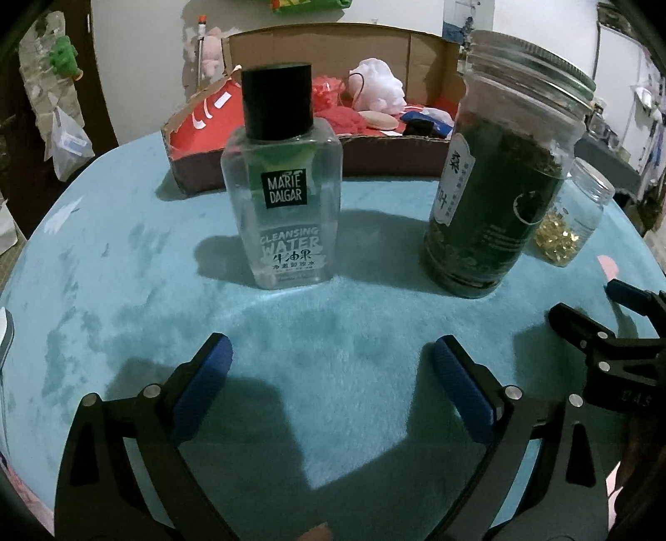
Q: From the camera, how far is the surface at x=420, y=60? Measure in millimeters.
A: Around 300 millimeters.
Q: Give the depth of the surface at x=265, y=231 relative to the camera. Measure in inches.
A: It's 4.0 inches away.
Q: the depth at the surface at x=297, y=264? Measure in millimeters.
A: Depth: 121 millimeters.
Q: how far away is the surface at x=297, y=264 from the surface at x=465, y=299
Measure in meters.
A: Estimated: 0.092 meters.
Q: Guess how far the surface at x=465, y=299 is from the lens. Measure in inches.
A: Approximately 5.0 inches.
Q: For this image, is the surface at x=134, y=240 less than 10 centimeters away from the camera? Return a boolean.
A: False
